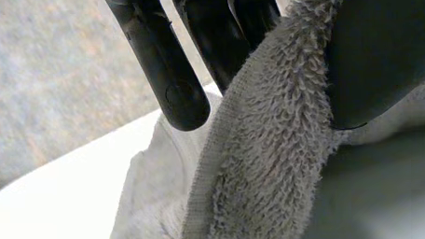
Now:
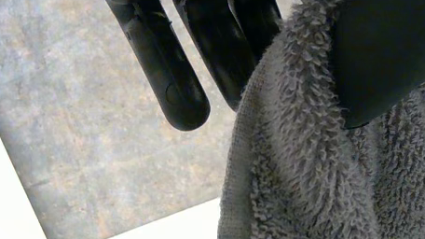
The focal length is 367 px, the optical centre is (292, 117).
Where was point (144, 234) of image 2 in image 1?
[83, 153]
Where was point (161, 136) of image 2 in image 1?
[84, 50]
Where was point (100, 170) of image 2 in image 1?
[19, 94]
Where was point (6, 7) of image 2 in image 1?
out of view
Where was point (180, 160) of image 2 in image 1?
[109, 73]
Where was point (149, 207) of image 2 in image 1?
[85, 128]
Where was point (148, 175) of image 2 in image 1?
[77, 94]
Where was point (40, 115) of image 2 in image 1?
out of view
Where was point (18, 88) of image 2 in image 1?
out of view
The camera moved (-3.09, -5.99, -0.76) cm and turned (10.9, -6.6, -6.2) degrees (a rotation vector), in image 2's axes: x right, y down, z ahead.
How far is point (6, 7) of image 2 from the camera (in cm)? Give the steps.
Match in image 1: out of view, so can't triangulate
Depth ≈ 59.9 cm
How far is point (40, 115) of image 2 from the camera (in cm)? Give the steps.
Match in image 1: out of view, so can't triangulate
Depth ≈ 62.4 cm
